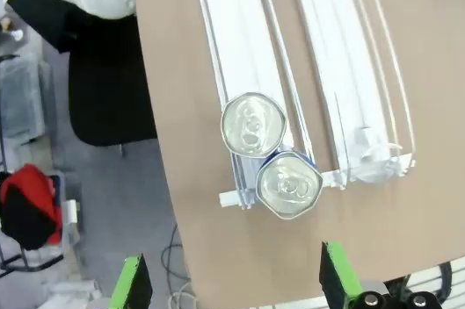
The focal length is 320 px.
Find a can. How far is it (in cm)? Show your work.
Pixel: (252, 119)
Edges: (221, 125), (286, 125)
Apparent size = 286 - 221 = 65 px
Actual size ≈ 5.0 cm
Depth = focal length * actual size / apparent size = 320 * 5.0 / 65 = 24.6 cm
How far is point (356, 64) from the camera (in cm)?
35.5
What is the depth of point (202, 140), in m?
0.396
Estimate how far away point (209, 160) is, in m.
0.396
